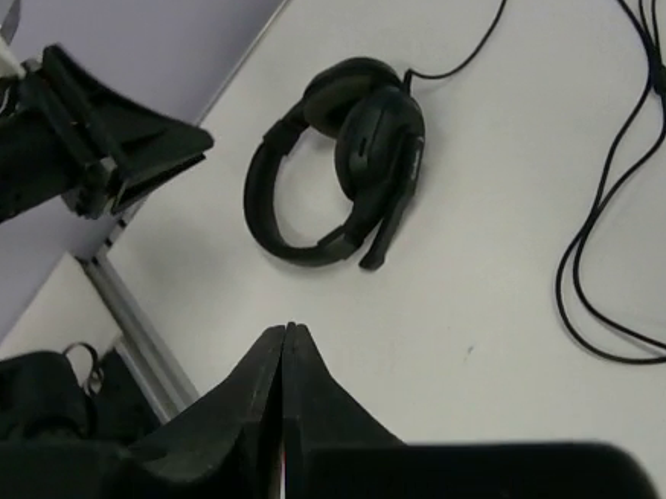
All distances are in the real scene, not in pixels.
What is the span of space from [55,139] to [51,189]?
0.031 meters

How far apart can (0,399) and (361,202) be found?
320 mm

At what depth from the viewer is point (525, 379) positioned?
396 mm

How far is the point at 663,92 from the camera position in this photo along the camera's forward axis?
1.355 ft

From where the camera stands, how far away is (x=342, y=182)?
0.472m

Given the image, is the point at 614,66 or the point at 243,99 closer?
the point at 614,66

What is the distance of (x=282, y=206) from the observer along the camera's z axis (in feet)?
1.883

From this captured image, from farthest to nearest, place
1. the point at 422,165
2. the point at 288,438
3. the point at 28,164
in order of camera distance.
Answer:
1. the point at 422,165
2. the point at 28,164
3. the point at 288,438

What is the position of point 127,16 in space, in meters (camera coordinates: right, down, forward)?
(-0.226, -0.256, 0.652)

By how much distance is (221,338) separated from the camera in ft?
1.823

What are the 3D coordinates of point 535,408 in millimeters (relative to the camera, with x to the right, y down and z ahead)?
(128, 101, 385)

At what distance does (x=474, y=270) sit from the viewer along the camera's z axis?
443 millimetres

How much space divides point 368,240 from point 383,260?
2.8cm

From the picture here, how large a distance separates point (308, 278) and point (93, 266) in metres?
0.325

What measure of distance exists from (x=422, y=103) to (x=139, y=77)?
0.354 meters

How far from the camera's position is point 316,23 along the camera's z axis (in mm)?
645

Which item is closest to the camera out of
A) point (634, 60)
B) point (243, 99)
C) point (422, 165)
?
point (634, 60)

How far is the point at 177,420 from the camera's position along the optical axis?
0.290 feet

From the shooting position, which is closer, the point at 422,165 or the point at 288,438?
the point at 288,438

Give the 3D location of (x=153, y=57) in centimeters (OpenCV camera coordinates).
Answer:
(-20.9, -22.2, 69.1)

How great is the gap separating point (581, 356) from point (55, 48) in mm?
385

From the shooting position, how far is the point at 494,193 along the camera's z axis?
45.7 centimetres

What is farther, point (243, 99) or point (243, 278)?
point (243, 99)
